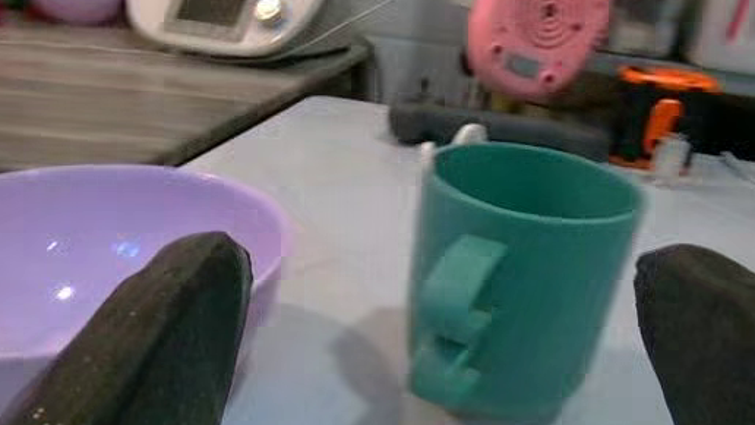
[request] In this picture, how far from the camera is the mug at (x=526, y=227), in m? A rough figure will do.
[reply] 0.18 meters.
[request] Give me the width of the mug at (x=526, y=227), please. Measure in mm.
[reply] 69 millimeters.
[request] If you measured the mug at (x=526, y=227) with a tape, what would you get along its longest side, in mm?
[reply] 110 millimeters.
